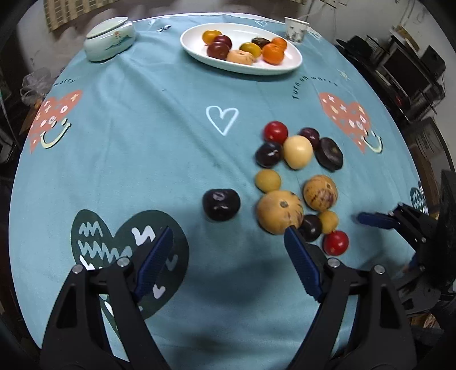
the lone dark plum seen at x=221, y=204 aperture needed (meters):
0.034
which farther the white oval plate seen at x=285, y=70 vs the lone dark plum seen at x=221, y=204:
white oval plate
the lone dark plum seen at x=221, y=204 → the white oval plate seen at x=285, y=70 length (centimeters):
24.6
